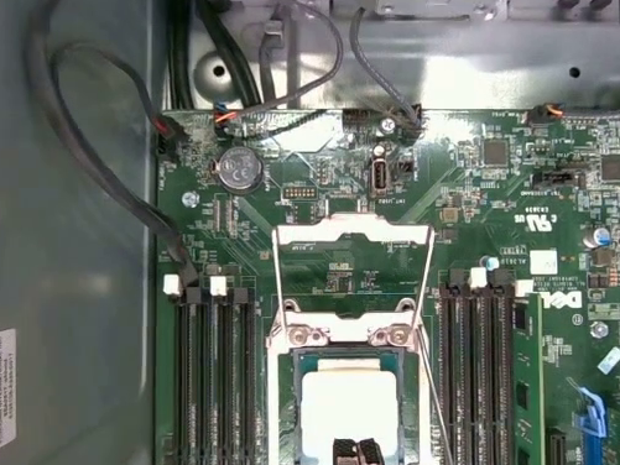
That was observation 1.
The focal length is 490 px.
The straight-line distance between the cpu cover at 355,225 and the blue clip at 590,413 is 14 cm.
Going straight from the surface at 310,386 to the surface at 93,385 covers 9 cm.
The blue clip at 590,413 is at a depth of 21 cm.
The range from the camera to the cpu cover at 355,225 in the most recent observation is 18 cm.
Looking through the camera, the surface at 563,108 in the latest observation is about 24 cm away.
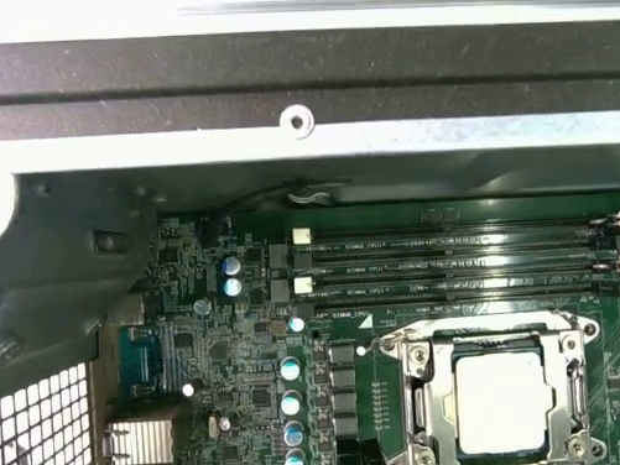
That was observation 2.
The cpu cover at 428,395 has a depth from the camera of 21 cm.
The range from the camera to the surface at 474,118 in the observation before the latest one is 24 cm.
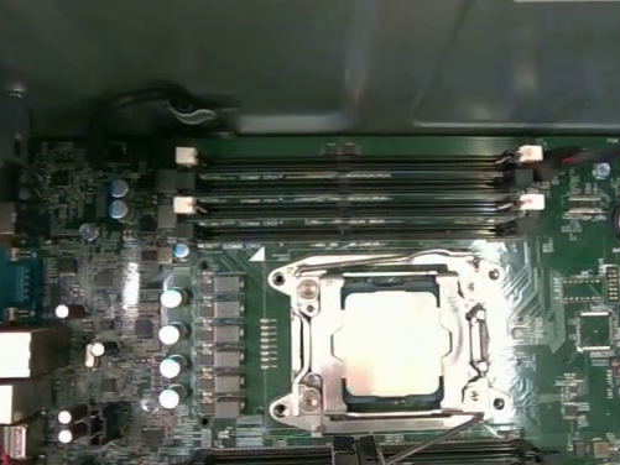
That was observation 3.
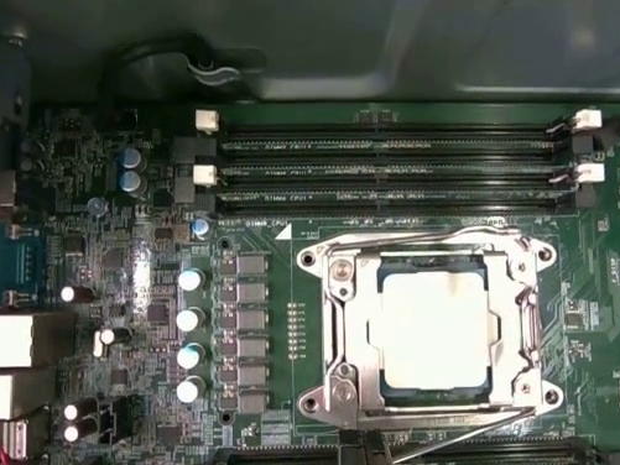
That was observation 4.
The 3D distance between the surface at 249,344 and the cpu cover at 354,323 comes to 4 cm.
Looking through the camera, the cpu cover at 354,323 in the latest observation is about 18 cm away.
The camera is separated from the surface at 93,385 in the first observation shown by 18 cm.
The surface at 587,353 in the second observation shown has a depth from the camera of 22 cm.
